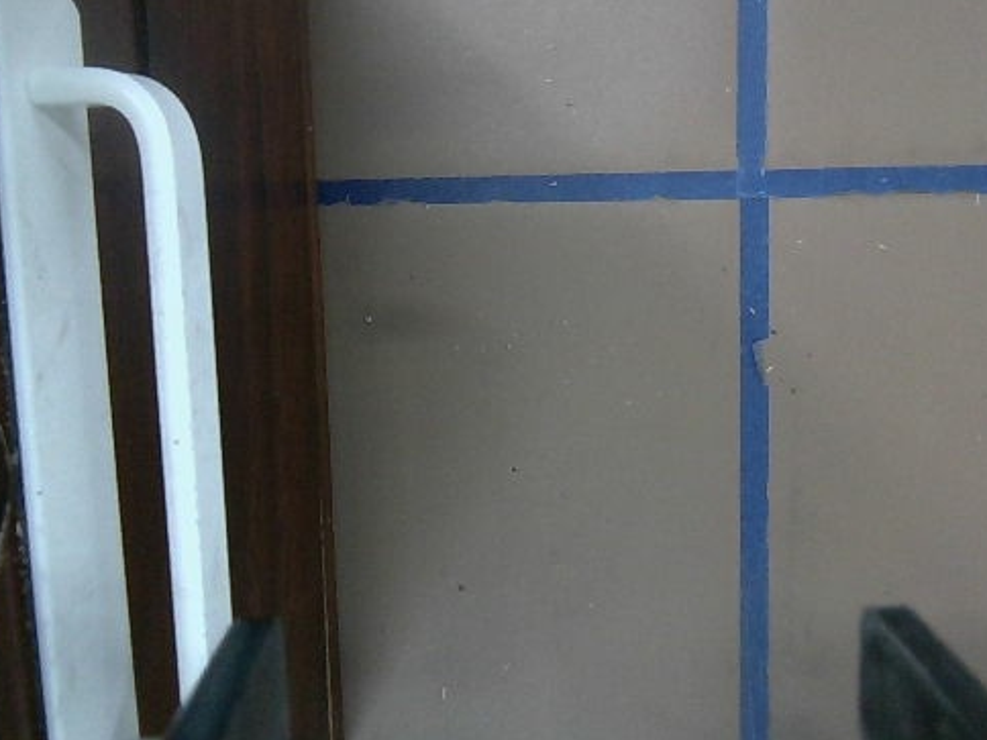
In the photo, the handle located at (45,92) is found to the left of the gripper.
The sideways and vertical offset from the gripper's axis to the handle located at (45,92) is 0.10m to the left and 0.09m up.
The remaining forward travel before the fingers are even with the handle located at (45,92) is 0.04m.
